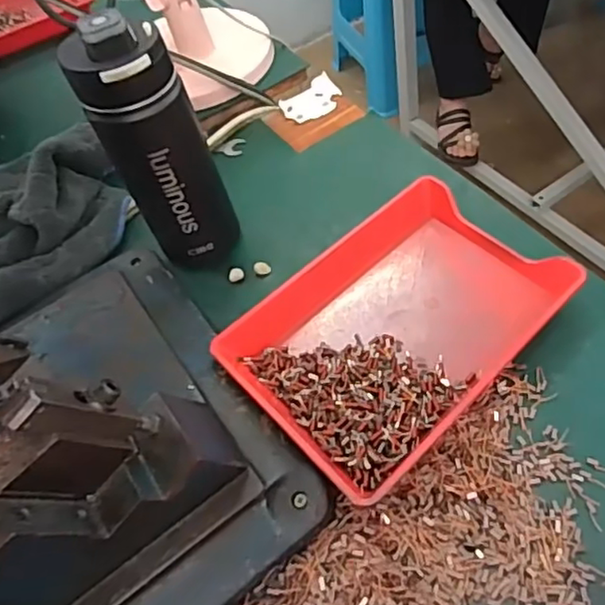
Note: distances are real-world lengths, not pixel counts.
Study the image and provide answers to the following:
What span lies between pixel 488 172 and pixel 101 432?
4.183ft

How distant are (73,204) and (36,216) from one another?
0.033 metres

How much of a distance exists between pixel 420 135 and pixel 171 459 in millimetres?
1408

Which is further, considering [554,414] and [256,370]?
[256,370]

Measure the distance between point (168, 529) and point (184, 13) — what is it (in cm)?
54.5

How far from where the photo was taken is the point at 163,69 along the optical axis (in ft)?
1.448

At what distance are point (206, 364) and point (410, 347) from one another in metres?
0.154

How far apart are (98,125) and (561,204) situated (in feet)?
3.951

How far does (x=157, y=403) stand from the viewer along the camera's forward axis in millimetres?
413

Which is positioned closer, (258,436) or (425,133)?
(258,436)

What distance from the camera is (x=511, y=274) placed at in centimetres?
49.8

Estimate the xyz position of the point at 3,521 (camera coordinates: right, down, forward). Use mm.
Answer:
(-139, 102, 339)

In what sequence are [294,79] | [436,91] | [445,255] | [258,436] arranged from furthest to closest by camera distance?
[436,91]
[294,79]
[445,255]
[258,436]

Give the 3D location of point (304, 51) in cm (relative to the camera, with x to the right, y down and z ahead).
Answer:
(1.2, -91.6, 217.8)

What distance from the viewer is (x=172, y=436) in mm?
401

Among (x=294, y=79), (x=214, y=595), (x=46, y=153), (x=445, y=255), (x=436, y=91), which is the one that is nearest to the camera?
(x=214, y=595)

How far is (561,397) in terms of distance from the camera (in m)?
0.437

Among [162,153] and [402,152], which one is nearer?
[162,153]

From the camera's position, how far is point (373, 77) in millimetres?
1812

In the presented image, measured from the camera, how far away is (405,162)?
24.44 inches

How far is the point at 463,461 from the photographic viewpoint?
422mm

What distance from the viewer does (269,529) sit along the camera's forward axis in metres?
0.410

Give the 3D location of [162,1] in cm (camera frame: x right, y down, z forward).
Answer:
(-15.1, -33.3, 67.5)
